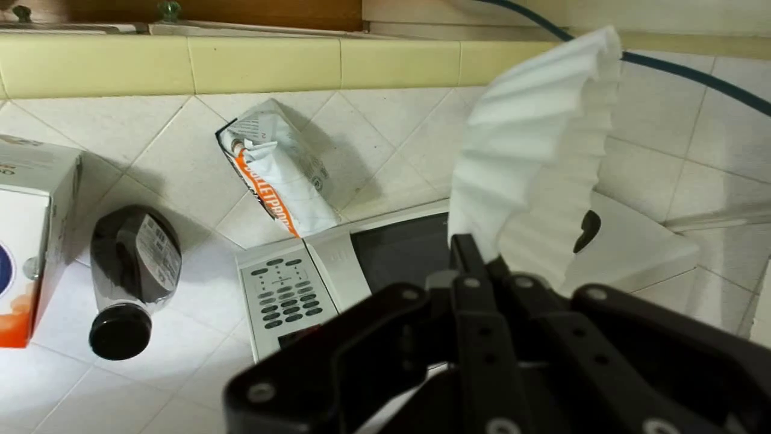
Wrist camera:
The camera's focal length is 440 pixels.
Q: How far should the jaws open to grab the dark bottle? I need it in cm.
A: 7.8 cm.
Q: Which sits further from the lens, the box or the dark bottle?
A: The dark bottle.
